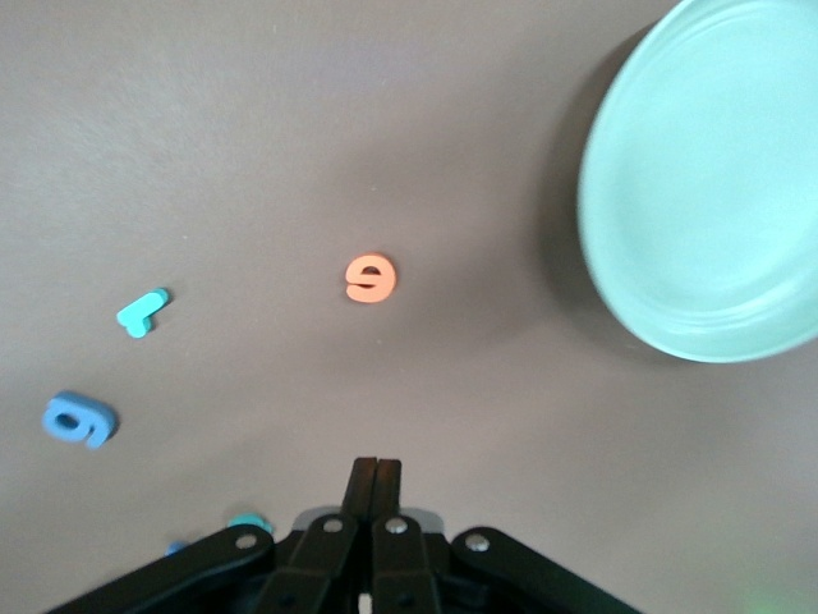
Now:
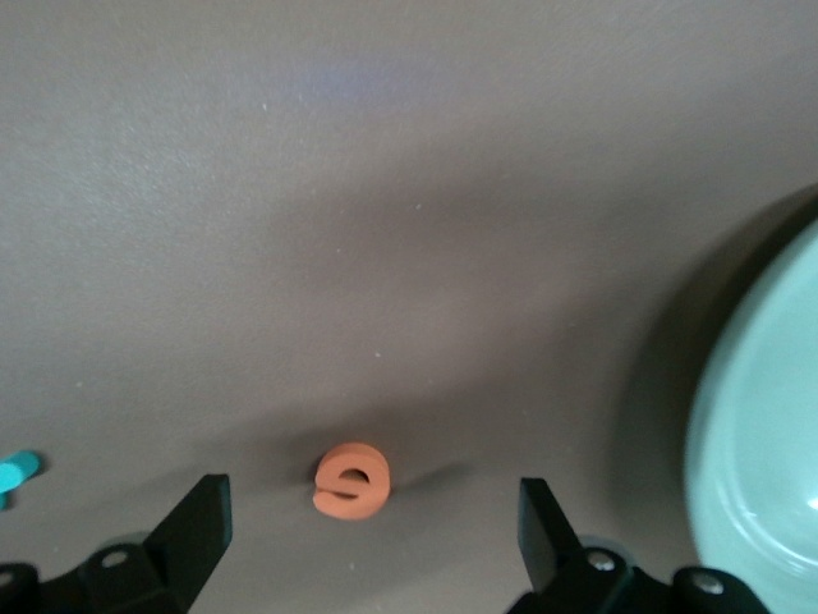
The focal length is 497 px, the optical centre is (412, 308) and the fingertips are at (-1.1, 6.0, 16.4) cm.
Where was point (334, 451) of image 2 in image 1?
[356, 258]
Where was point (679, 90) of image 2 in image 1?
out of view
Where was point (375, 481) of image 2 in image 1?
[385, 274]
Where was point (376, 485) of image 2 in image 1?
[386, 276]
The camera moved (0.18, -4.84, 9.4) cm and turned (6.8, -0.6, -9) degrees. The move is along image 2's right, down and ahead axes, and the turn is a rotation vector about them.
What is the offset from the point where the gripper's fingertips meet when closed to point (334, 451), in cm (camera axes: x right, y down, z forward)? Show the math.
Same point in image 1: (356, 258)
Lens distortion: small
Corrected for the turn = (356, 258) rotated by (-6.8, 0.6, 9) degrees = (365, 309)
Parallax in y = 309 - 451 = -142 px
Pixels from centre = 309 - 308 = 1 px
Depth = (focal length * move down - pixels from centre * move ahead) / parallax = (497 * (-4.84) - 1 * 9.4) / (-142) = (-2405.48 - 9.4) / (-142) = -2414.88 / (-142) = 17.0 cm
Right of the camera = (x - centre x) * depth / focal length = (334 - 412) * 17.0 / 497 = -2.7 cm
Down from the camera = (y - centre y) * depth / focal length = (451 - 308) * 17.0 / 497 = 4.9 cm
From the fingertips = (right, down, depth) - fingertips = (-2.7, 4.9, 17.0) - (-1.1, 6.0, 16.4) = (-1.6, -1.1, 0.6) cm
If I closed now, would that point be between the fingertips? maybe
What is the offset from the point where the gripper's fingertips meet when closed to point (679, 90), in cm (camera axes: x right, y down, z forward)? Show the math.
Same point in image 1: out of view, so can't triangulate
Estimated depth ~ 15.0 cm
Right of the camera ~ 8.2 cm
Down from the camera ~ -6.7 cm
From the fingertips = (right, down, depth) - fingertips = (8.2, -6.7, 15.0) - (-1.1, 6.0, 16.4) = (9.3, -12.7, -1.4) cm
If I closed now, would that point be between the fingertips? no
